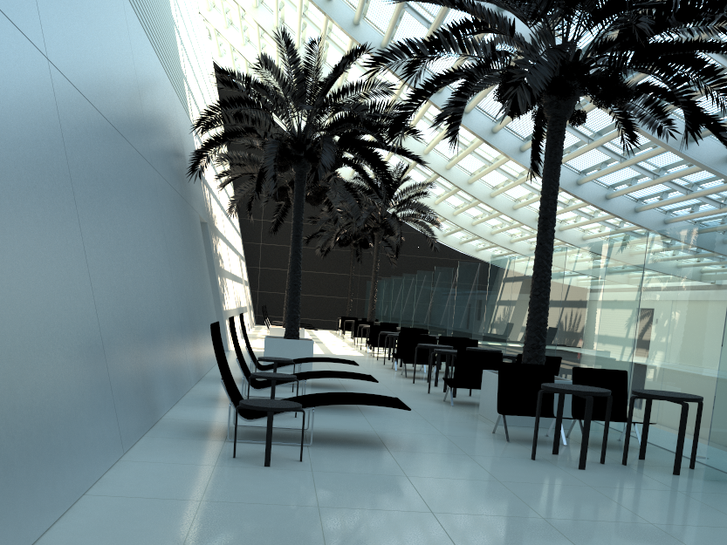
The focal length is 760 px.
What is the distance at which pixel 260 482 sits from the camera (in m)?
5.76

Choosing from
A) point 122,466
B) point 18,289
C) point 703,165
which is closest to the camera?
point 18,289

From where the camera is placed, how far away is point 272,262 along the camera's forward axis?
4041 cm

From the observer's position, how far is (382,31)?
22.4 m

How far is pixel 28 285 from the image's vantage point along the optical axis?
4.77 metres

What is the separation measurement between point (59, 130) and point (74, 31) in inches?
69.9

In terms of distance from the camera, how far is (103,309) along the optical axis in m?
6.64

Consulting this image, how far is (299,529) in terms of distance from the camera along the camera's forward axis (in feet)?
15.1

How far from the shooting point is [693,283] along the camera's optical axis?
8908mm

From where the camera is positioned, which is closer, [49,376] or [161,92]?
[49,376]

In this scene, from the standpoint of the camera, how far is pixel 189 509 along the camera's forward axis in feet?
15.9

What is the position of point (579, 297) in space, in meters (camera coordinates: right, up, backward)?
(3.40, -0.42, -12.18)

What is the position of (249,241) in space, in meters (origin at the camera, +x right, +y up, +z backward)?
(-5.96, 1.53, -40.31)

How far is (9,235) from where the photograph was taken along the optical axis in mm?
4618

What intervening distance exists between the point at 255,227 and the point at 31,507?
36694mm

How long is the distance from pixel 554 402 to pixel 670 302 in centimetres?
189

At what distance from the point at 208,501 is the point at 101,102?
5.00 metres

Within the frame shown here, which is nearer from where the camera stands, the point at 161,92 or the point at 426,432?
the point at 426,432

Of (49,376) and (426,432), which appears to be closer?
(49,376)

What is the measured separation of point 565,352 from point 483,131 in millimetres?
11301

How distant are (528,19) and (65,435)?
7992 millimetres

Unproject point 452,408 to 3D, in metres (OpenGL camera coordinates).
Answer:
(1.34, -2.03, -11.30)

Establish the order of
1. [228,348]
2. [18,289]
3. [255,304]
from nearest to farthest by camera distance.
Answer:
[18,289] < [228,348] < [255,304]
